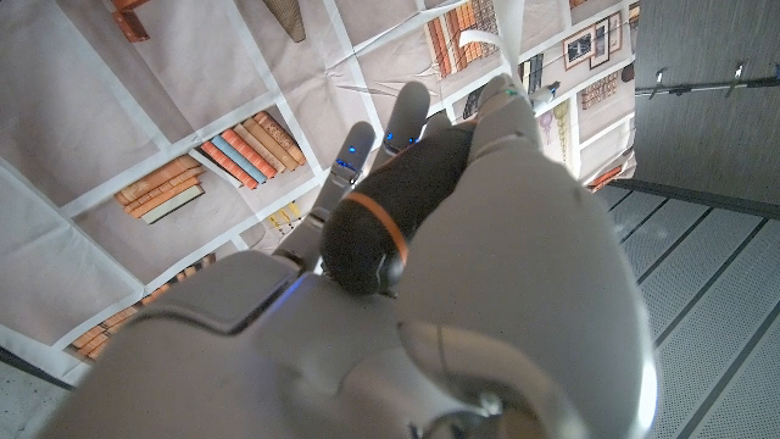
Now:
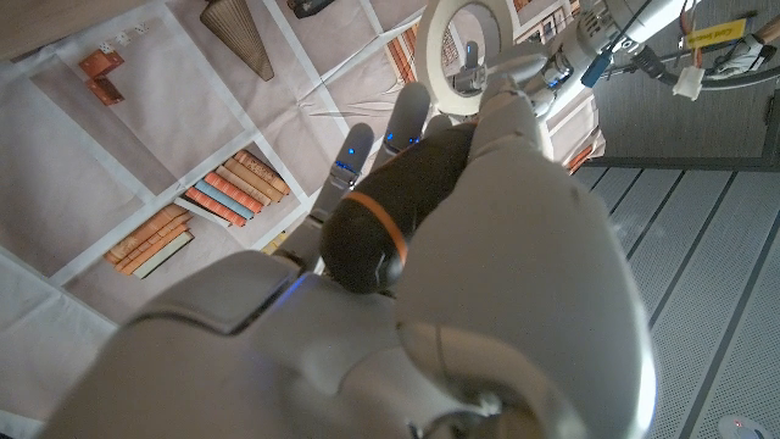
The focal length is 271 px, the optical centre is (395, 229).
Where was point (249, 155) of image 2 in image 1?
[269, 118]
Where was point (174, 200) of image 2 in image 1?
[189, 151]
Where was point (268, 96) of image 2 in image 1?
[297, 59]
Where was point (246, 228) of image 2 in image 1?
[257, 192]
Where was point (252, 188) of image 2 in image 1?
[268, 152]
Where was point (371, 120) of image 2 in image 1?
hidden
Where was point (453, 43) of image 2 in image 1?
[497, 33]
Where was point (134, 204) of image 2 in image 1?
[149, 148]
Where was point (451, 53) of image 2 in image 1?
[493, 43]
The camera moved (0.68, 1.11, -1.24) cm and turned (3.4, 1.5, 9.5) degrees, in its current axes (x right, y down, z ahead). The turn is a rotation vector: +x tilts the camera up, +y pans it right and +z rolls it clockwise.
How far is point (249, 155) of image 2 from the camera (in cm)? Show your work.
In image 1: (269, 118)
Lens distortion: small, but non-square pixels can throw off triangulation
Estimated depth ≈ 49.8 cm
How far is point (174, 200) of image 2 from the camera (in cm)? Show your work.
In image 1: (189, 151)
Lens distortion: small
Without the rotation = (189, 151) rotated by (-3.4, -1.5, -9.5) degrees = (171, 202)
Disparity in x = 171 − 174 = -3 px, too small to triangulate
Estimated depth ≈ 46.0 cm
